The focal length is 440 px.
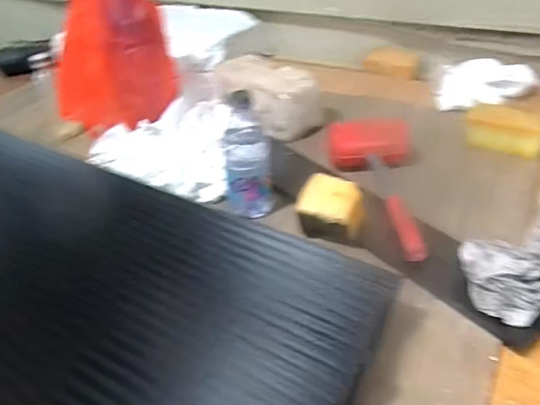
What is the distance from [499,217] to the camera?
687mm

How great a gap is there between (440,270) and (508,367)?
0.138 m

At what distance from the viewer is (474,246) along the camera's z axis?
58.8 cm

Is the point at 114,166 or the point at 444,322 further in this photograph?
the point at 114,166

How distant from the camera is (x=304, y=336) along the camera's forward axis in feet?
1.400

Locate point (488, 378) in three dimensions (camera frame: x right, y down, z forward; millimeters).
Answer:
(234, 190, 478)

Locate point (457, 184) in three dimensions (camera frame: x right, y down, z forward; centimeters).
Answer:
(30.8, -2.8, 75.6)

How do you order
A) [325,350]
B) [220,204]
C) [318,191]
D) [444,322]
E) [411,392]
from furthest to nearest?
[220,204], [318,191], [444,322], [411,392], [325,350]

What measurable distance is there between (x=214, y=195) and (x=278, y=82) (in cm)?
27.4

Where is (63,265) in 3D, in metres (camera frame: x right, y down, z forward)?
(-0.234, 0.071, 0.486)

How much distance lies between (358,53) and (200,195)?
78.3cm

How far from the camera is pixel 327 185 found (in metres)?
0.638

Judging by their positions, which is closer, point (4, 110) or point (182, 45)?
point (4, 110)

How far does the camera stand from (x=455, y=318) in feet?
1.751

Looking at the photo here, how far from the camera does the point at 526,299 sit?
51.7cm

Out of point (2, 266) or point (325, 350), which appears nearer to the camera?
point (325, 350)

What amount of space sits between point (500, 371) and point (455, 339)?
0.054 m

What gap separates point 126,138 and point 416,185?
50.5cm

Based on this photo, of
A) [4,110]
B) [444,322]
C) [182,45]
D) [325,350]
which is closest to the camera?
[325,350]

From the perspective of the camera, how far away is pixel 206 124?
2.791ft

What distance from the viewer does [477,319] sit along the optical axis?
1.751 feet

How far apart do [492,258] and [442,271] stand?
0.232ft

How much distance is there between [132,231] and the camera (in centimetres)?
56.4
